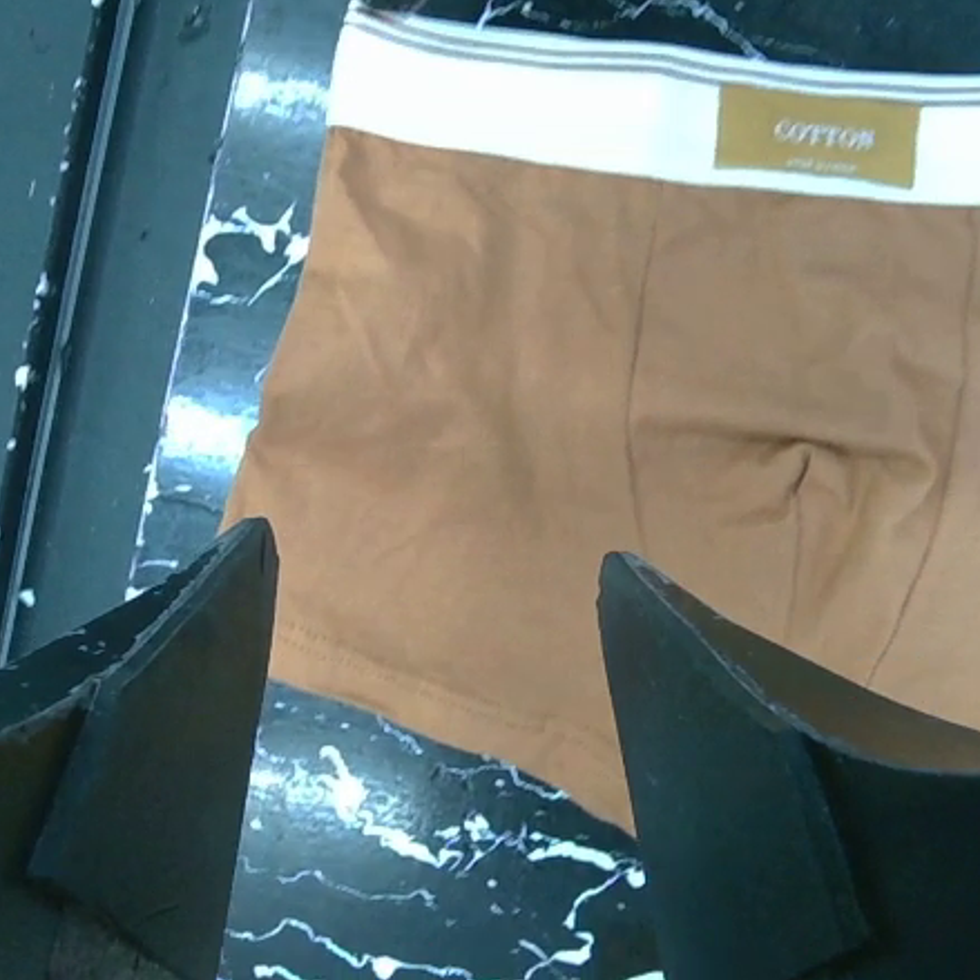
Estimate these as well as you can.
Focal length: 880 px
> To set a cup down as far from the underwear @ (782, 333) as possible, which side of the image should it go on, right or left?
left
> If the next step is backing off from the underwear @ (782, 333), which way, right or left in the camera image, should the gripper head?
left
